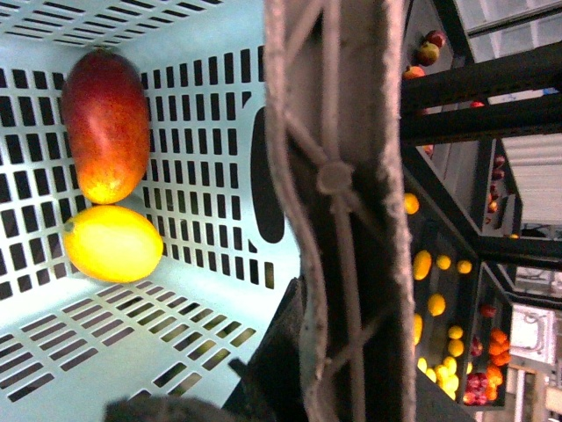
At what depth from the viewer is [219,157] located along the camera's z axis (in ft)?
0.897

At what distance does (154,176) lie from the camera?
0.316 meters

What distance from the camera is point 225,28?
23.5 centimetres

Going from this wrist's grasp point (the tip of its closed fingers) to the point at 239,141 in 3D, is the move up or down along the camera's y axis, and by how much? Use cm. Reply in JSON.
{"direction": "up", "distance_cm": 7.3}

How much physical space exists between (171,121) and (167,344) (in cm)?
17.4

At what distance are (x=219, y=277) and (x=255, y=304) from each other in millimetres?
45

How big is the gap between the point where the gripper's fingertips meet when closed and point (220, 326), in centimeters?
19.8

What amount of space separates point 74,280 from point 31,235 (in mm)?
54

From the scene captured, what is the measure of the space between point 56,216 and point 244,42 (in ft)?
0.655

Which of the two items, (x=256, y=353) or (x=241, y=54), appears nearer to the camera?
(x=256, y=353)

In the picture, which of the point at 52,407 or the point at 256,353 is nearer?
the point at 256,353

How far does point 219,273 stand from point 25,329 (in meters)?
0.150

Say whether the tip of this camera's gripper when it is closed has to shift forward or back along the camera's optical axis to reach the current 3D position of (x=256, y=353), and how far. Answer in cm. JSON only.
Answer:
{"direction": "back", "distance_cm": 2.6}

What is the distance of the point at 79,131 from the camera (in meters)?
0.249

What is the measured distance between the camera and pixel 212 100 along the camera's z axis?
265 mm

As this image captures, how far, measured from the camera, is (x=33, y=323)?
266 mm

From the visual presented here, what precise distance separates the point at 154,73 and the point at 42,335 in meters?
0.217

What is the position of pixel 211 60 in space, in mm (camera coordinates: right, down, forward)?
(-51, -113, 255)

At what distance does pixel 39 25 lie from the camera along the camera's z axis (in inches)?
8.47

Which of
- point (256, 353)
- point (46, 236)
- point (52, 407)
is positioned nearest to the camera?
point (256, 353)

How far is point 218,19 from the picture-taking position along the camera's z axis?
0.754 ft

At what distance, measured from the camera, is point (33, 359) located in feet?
0.765

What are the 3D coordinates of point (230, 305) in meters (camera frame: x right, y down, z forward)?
(-0.043, 0.077, 0.300)

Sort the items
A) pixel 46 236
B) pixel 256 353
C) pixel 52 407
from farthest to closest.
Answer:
pixel 46 236, pixel 52 407, pixel 256 353

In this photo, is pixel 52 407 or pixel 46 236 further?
pixel 46 236

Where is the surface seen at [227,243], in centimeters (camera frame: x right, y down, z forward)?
(-4.4, 2.3, 29.3)

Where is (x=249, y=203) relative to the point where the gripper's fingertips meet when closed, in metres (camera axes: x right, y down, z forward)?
(-0.034, -0.027, 0.167)
